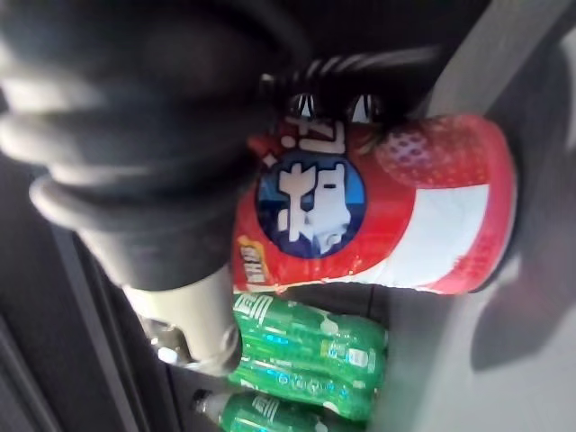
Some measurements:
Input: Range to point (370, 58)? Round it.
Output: 0.07 m
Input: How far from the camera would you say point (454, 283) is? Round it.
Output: 0.09 m
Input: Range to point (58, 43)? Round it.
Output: 0.04 m
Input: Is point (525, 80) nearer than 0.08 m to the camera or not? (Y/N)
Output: N
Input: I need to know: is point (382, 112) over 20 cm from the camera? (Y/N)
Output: N
